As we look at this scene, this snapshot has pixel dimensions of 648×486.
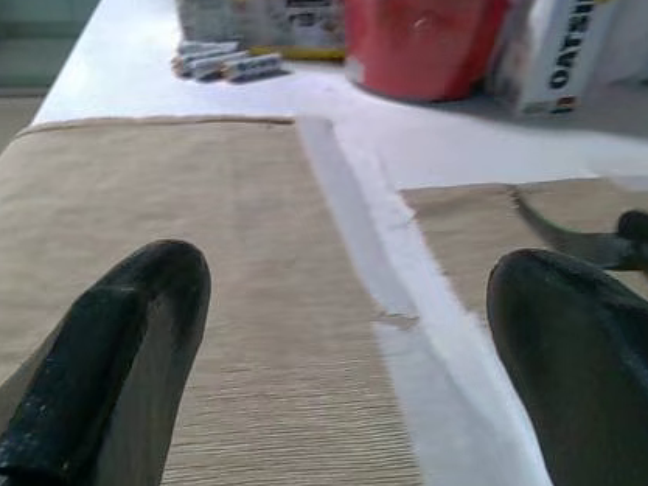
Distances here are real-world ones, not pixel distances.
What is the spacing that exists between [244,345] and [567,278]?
0.533 feet

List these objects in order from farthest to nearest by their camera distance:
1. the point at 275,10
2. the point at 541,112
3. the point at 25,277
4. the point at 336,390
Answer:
the point at 275,10
the point at 541,112
the point at 25,277
the point at 336,390

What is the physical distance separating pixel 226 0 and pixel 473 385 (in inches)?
14.27

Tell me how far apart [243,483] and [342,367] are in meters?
0.06

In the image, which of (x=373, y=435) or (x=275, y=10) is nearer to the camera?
(x=373, y=435)

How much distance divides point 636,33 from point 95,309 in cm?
43.0

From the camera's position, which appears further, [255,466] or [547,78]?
[547,78]

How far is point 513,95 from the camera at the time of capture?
41.7 centimetres

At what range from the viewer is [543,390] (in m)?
0.09

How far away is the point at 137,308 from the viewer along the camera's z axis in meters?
0.07

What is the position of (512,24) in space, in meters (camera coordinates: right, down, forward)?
(0.121, -0.141, 0.400)

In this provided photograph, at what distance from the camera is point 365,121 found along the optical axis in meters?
0.41

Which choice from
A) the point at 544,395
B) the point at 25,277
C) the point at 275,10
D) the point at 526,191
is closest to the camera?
the point at 544,395

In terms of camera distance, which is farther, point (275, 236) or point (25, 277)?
point (275, 236)

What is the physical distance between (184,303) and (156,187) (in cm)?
23.9

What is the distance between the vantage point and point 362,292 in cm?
26.3

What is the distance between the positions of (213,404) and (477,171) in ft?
0.70

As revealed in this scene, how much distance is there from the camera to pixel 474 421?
21.2 centimetres

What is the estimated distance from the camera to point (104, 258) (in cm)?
26.9

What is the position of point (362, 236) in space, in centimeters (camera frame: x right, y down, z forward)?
(1.8, -0.3, 29.6)

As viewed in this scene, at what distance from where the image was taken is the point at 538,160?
0.37 meters

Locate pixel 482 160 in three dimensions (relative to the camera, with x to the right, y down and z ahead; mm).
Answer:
(93, -49, 368)

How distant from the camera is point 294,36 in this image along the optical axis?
0.48m
